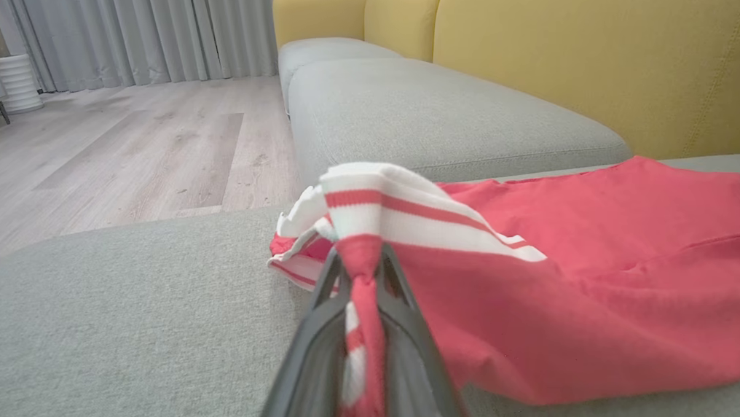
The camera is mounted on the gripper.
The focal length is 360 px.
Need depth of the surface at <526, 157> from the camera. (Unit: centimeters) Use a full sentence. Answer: Seen from the camera, the surface at <526, 157> lies at a depth of 56 cm.
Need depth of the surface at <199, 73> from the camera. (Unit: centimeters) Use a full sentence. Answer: Seen from the camera, the surface at <199, 73> lies at a depth of 319 cm.
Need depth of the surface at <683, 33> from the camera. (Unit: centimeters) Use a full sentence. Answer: Seen from the camera, the surface at <683, 33> lies at a depth of 57 cm.
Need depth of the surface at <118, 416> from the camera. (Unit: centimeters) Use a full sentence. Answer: Seen from the camera, the surface at <118, 416> lies at a depth of 15 cm.
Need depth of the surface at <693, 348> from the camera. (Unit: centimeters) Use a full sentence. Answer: Seen from the camera, the surface at <693, 348> lies at a depth of 16 cm.
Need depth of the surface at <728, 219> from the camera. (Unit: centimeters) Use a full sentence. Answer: Seen from the camera, the surface at <728, 219> lies at a depth of 27 cm.
